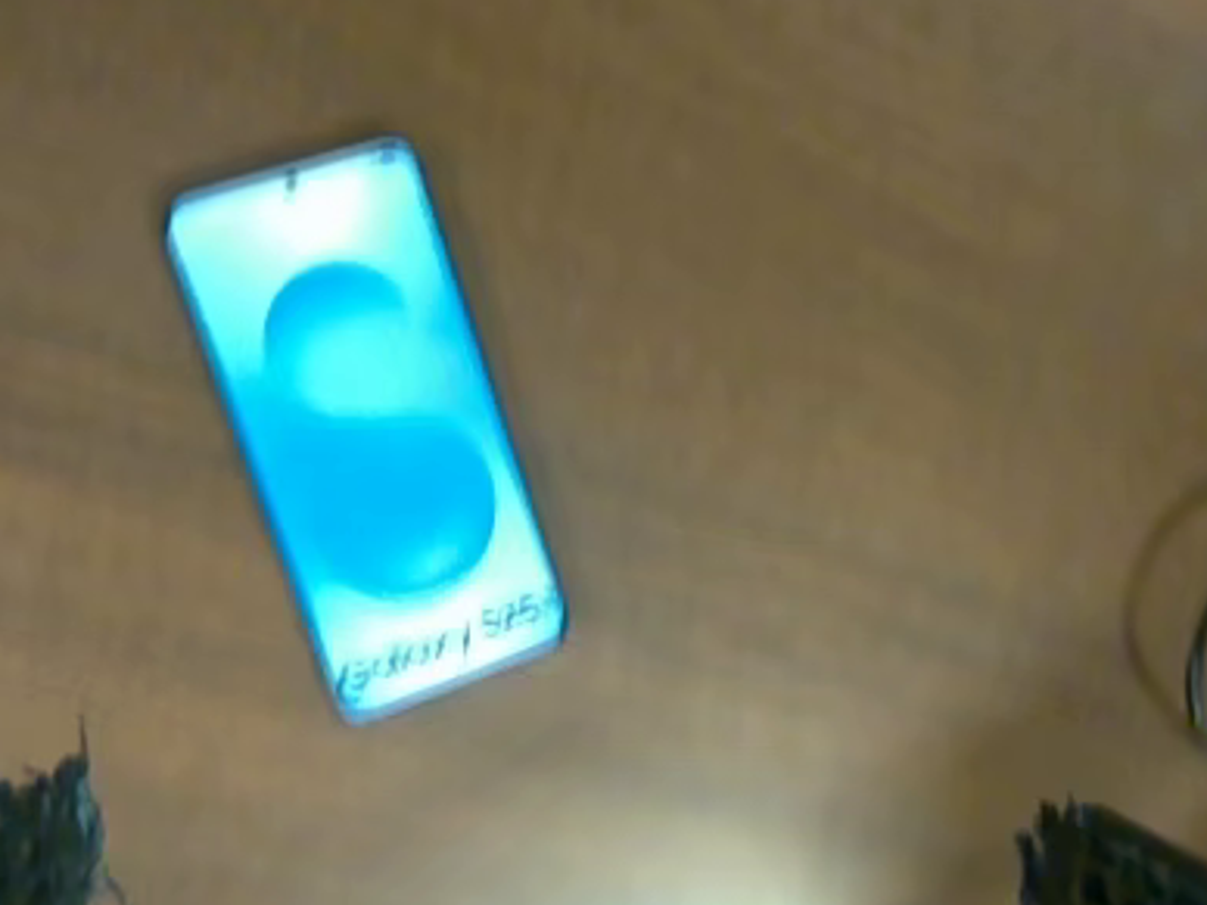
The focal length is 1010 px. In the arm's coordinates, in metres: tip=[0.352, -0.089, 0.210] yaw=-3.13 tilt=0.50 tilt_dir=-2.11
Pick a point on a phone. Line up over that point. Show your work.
Phone: at (321, 293)
Spot straight below the gripper: (380, 575)
Gap right in the picture ≈ -0.017 m
Gap up in the picture ≈ 0.083 m
Picture right, in the arm's axes = (cos(yaw), sin(yaw)) = (cos(-3.13), sin(-3.13)) = (-1.000, -0.012)
Picture up, in the arm's axes = (-sin(yaw), cos(yaw)) = (0.012, -1.000)
Move = gap right × picture right + gap up × picture up = -0.017 × (-1.000, -0.012) + 0.083 × (0.012, -1.000) = (0.018, -0.083) m
Goal = tip + move = (0.352, -0.089) + (0.018, -0.083) = (0.370, -0.172) m
Distance to move = √(0.018² + (-0.083)²) = 0.085 m
Lined up before moving (within 0.02 m)? 0.085 ≥ 0.02, so no
